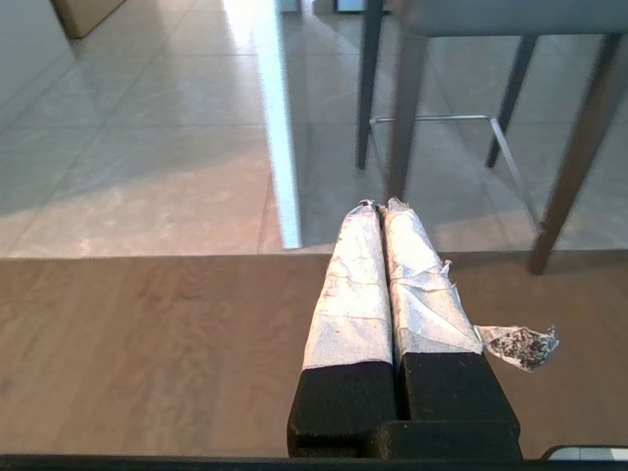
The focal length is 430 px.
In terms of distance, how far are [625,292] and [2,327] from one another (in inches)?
51.52

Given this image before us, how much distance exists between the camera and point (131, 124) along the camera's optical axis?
4.703ft

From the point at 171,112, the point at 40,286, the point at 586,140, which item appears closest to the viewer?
the point at 586,140

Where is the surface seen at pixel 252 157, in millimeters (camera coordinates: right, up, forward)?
(-178, 232, 1279)

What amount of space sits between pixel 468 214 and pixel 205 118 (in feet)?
2.995

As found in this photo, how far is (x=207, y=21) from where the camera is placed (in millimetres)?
2120

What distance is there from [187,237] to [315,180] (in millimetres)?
376

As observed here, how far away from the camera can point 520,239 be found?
998mm

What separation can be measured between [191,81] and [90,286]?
3.248 ft

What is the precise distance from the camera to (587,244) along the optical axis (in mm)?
978

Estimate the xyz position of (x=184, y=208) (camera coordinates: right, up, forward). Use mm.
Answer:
(-330, 70, 1121)

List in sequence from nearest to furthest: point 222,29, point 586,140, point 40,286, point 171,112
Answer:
point 586,140
point 40,286
point 171,112
point 222,29

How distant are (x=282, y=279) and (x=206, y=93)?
3.092 ft

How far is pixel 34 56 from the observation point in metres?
1.574

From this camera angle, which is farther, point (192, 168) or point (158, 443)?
point (192, 168)

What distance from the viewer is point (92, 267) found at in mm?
993

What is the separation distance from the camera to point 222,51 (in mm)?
1856

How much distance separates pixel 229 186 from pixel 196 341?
48.2 cm

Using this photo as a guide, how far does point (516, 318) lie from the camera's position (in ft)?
2.781

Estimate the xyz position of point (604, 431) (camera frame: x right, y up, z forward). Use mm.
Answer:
(496, -335, 682)

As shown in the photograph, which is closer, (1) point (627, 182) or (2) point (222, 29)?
(1) point (627, 182)

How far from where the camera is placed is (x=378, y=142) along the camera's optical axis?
1321 mm

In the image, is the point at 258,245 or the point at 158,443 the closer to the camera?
the point at 158,443
